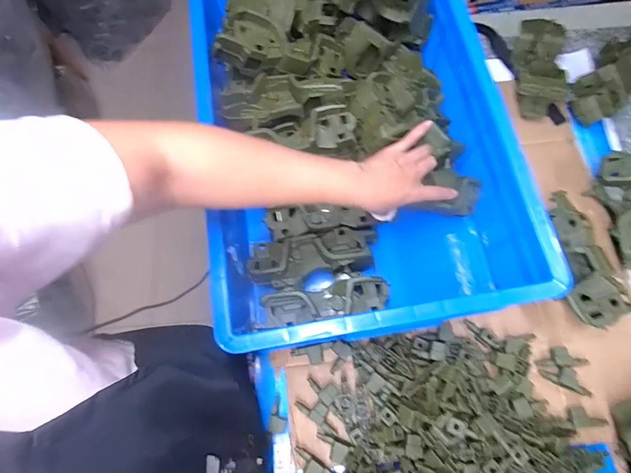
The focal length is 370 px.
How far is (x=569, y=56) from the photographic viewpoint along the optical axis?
682mm

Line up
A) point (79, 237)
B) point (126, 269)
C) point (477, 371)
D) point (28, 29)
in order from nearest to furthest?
point (79, 237) < point (477, 371) < point (126, 269) < point (28, 29)

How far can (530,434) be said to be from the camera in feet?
1.47

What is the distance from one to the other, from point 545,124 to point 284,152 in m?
0.52

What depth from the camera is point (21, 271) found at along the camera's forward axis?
0.22 meters

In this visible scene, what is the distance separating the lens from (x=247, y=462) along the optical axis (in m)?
0.35

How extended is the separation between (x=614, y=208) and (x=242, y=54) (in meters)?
0.58

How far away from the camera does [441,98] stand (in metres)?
0.58

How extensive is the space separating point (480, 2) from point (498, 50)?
0.90 metres

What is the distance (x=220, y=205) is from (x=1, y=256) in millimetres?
177

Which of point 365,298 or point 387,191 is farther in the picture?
point 365,298

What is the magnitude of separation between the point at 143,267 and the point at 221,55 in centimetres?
67.4

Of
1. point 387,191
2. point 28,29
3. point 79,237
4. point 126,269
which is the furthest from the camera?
point 28,29

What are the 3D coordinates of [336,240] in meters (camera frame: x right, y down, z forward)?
(0.029, 0.005, 0.519)

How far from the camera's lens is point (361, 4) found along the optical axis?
1.869 feet

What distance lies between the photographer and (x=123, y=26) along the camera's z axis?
1.59 meters

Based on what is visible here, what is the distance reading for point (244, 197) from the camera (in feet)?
1.16

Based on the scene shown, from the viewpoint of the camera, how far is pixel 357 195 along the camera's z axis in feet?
1.30

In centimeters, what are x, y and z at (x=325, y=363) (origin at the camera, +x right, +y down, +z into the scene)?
(1.4, 18.4, 52.9)

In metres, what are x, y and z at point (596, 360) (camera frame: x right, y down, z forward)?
(0.395, 0.174, 0.508)

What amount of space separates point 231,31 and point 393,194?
0.31 metres

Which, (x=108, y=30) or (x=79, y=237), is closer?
(x=79, y=237)

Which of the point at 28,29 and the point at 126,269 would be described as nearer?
the point at 126,269
